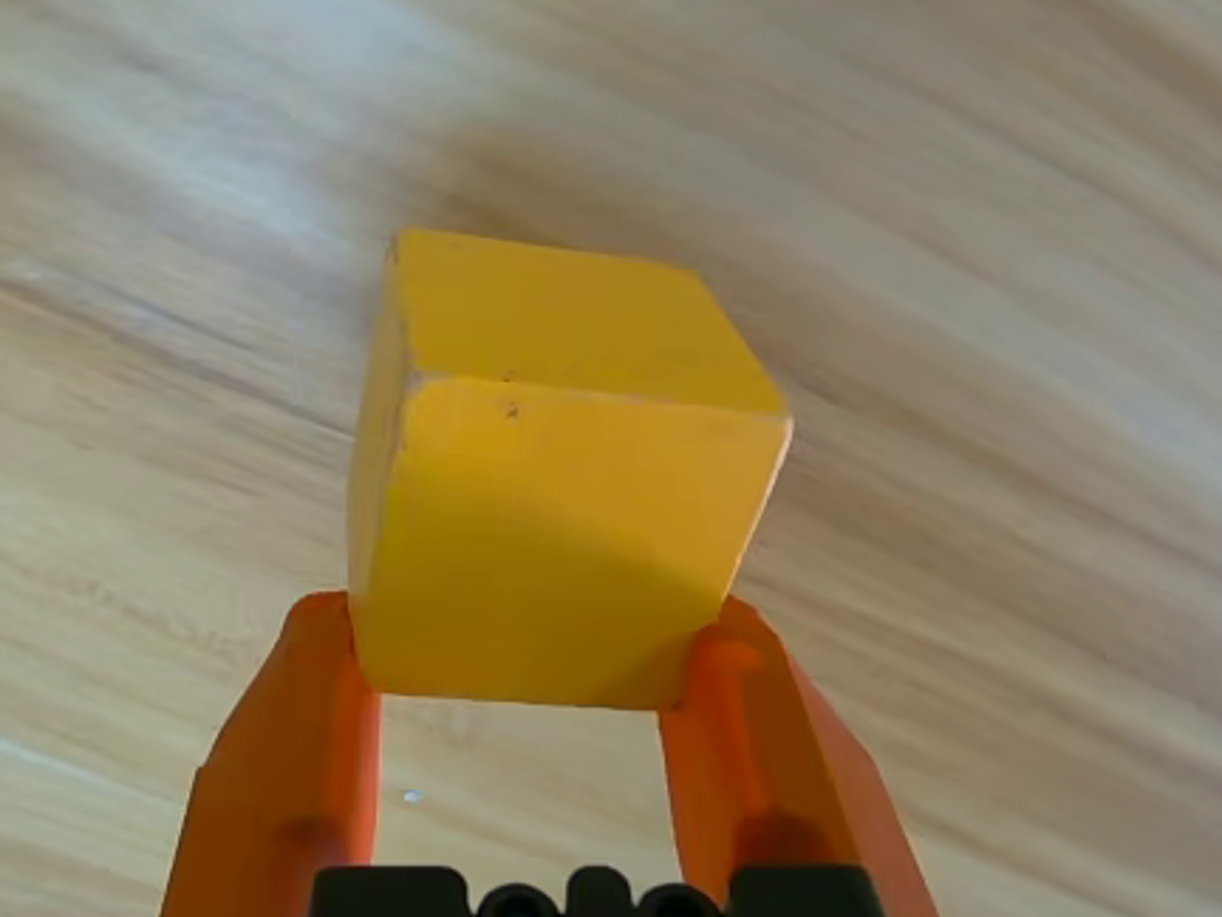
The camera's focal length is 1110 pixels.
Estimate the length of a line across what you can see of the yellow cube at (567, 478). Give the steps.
Physical size ~ 5.3 cm
Edge pixels: (537, 700), (598, 257)
Size in pixels = sqrt((598 - 537)**2 + (700 - 257)**2) = 447 px
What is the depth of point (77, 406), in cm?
18.8
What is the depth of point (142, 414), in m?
0.189
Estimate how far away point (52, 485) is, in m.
0.196
